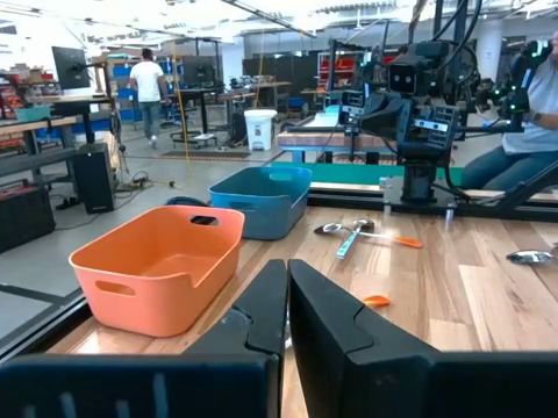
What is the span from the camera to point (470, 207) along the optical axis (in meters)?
0.698

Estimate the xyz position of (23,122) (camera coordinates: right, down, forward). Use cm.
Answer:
(-220.0, -74.7, 308.2)

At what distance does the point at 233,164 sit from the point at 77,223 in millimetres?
2050

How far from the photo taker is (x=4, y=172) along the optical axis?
286.3 centimetres

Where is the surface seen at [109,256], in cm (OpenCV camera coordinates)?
(-20.5, 5.7, 44.1)

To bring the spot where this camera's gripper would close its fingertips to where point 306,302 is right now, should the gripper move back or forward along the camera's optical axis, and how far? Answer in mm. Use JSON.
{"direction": "back", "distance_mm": 28}

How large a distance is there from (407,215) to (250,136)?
4463 mm

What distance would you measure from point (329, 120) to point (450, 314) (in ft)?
5.865

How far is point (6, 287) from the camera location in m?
2.062

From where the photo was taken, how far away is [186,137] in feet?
17.085

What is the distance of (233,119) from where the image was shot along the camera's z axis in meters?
5.190

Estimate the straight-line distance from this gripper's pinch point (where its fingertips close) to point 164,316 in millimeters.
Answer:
298

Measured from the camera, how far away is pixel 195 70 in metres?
4.853

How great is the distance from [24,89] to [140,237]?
384.8 cm

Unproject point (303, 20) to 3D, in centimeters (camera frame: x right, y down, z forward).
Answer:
(29.6, -231.3, 464.2)

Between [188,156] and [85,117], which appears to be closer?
[85,117]

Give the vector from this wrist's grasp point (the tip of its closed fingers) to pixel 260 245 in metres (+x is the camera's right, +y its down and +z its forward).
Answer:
(-0.032, 0.038, 0.488)

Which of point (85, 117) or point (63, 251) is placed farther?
point (85, 117)

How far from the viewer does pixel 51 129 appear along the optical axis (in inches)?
131.25

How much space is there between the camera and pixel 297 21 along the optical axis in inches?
182.83

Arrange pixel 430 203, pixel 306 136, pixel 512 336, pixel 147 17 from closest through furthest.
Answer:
pixel 512 336
pixel 430 203
pixel 306 136
pixel 147 17

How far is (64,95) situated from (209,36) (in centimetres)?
197.6

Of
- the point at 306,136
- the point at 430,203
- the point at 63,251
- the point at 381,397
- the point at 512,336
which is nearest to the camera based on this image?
the point at 381,397

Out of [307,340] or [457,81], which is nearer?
[307,340]

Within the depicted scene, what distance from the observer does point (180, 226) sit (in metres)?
0.547

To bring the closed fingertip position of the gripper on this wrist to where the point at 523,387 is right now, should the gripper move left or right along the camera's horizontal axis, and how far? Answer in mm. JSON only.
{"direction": "right", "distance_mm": 21}

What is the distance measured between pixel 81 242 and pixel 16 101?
69.29 inches
